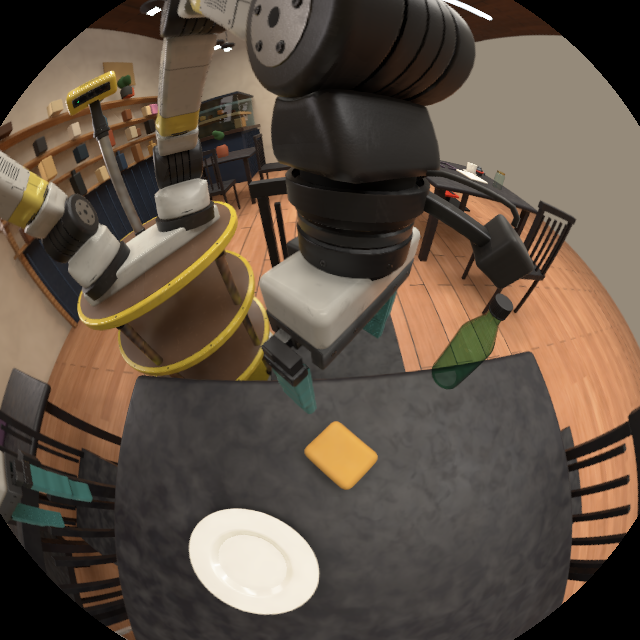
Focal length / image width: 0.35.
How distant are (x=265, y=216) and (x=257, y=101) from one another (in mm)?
5493

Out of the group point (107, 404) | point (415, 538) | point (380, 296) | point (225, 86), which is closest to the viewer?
point (380, 296)

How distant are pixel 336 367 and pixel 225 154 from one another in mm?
3334

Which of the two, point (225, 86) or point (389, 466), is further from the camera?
point (225, 86)

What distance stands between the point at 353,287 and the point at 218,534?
42.1 cm

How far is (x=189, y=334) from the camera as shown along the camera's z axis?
0.579m

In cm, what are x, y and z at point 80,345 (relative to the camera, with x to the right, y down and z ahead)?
(-248.8, 26.5, 137.3)

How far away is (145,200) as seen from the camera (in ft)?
8.772

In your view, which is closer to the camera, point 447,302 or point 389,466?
point 389,466

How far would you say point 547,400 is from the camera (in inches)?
12.63

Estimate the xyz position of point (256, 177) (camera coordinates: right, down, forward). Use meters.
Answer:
(-1.282, -2.878, 3.799)

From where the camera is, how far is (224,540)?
0.716 ft

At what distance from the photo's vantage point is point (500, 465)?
26.7 centimetres

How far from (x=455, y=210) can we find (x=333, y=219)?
0.183ft

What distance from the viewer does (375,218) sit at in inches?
3.03

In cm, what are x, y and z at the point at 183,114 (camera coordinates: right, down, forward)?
(-25.1, -37.7, 23.3)

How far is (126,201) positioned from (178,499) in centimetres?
80.0

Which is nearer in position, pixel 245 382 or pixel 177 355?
pixel 245 382

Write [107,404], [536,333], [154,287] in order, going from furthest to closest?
[536,333] → [107,404] → [154,287]

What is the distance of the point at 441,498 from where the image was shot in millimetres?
256

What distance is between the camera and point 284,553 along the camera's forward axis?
0.209 meters

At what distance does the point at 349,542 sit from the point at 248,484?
0.633ft

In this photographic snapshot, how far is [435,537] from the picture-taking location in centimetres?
21.1
